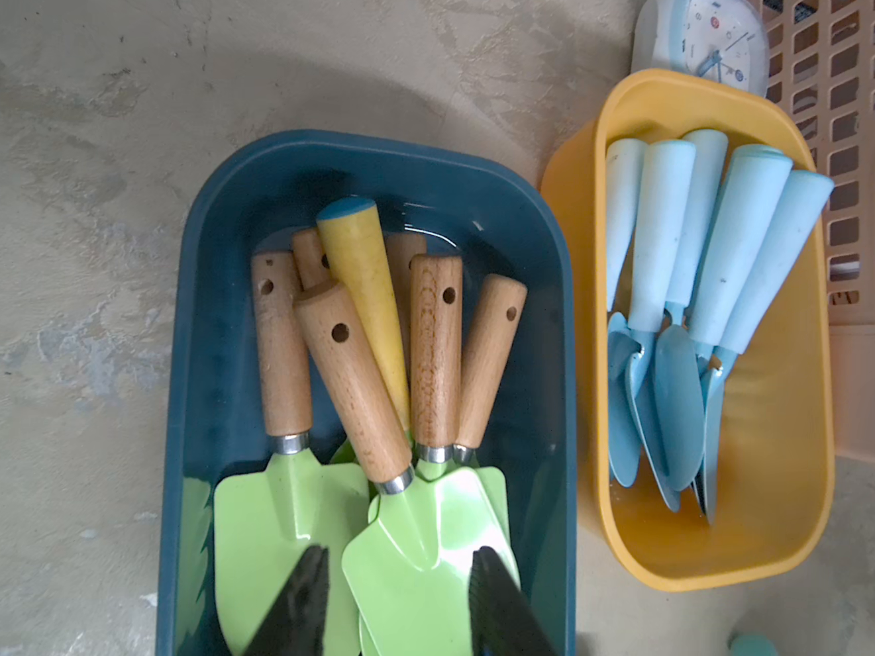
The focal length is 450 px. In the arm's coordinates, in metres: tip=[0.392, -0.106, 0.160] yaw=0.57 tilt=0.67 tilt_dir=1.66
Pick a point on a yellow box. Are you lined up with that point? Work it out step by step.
Yellow box: pixel (808, 412)
Spot straight below the gripper: (319, 460)
Error right in the picture: about 0.274 m
Error up in the picture: about 0.016 m
Picture right, in the arm's axes = (cos(yaw), sin(yaw)) = (cos(0.57), sin(0.57)) = (0.842, 0.540)
Picture up, in the arm's axes = (-sin(yaw), cos(yaw)) = (-0.540, 0.842)
Move = error right * picture right + error up * picture up = 0.274 * (0.842, 0.540) + 0.016 * (-0.540, 0.842) = (0.222, 0.161) m
New position = tip + move = (0.392, -0.106) + (0.222, 0.161) = (0.614, 0.055) m
Length of the move = sqrt(0.222^2 + 0.161^2) = 0.274 m
Lined up (within 0.02 m)? 0.274 >= 0.02, so no
